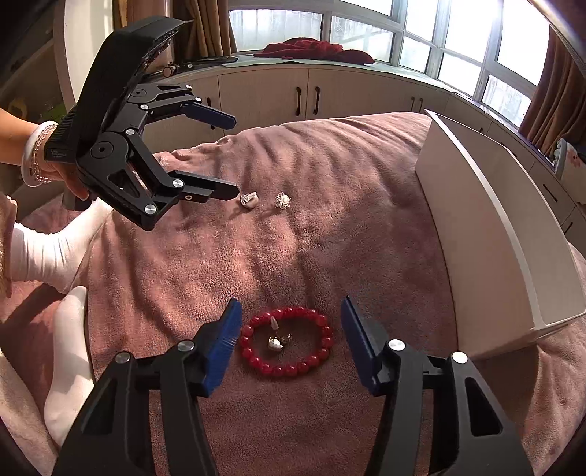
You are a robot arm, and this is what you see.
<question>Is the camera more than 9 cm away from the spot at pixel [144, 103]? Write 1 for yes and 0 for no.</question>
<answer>1</answer>
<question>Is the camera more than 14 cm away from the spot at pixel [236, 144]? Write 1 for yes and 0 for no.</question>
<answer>1</answer>
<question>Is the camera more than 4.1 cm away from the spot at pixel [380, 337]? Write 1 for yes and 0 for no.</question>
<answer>1</answer>
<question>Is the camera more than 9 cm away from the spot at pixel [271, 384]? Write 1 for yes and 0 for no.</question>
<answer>1</answer>
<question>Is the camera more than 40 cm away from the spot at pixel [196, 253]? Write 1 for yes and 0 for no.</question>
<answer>0</answer>
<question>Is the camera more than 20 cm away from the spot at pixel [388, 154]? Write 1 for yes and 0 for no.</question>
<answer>1</answer>
